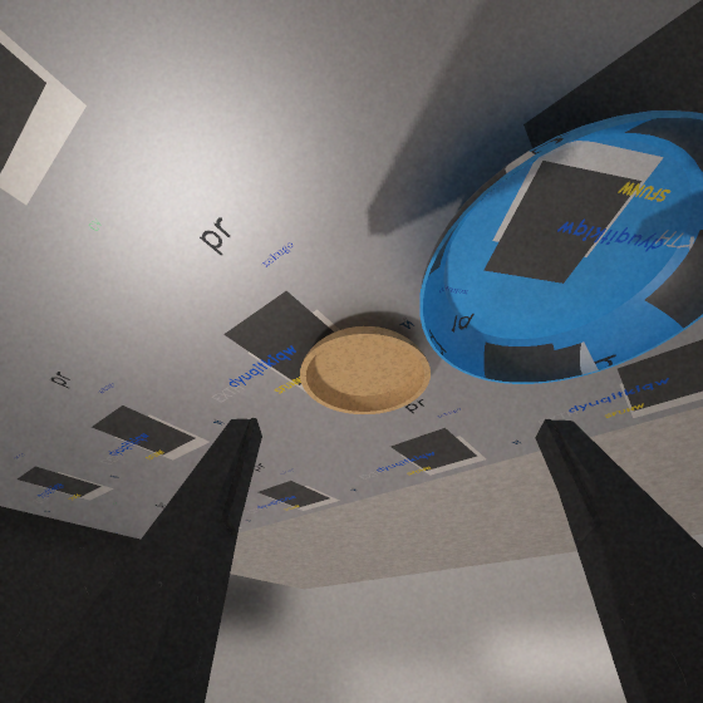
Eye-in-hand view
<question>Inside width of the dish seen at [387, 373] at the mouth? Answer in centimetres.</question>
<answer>6 centimetres</answer>
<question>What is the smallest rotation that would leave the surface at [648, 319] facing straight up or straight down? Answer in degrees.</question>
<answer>57 deg</answer>
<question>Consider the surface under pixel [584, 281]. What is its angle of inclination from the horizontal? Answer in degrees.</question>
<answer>0 deg</answer>
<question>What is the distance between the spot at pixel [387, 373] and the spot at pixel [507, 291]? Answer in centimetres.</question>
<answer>8 centimetres</answer>
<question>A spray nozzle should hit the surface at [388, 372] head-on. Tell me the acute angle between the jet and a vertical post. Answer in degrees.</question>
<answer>0 deg</answer>
